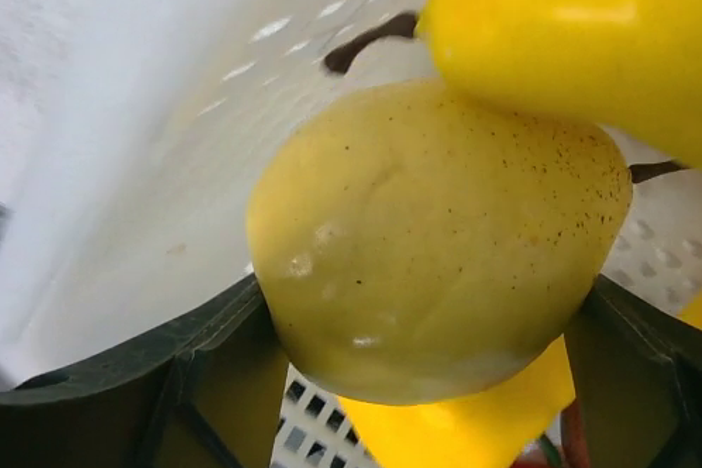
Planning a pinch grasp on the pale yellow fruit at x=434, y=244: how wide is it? 6.9 cm.
